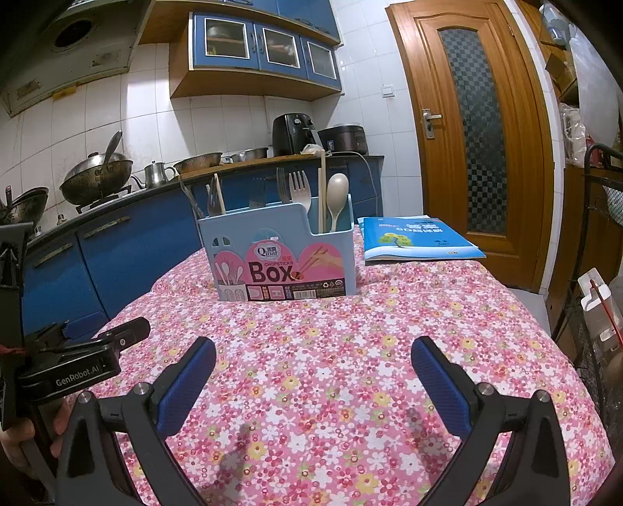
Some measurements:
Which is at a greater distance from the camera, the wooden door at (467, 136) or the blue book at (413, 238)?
the wooden door
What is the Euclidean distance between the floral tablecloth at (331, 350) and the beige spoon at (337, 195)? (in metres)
0.185 m
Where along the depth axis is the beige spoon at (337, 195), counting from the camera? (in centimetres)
28.3 cm
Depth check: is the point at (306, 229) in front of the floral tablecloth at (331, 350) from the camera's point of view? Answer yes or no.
no
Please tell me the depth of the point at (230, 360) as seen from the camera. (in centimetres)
19.3 cm
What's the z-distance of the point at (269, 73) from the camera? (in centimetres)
91.7 cm
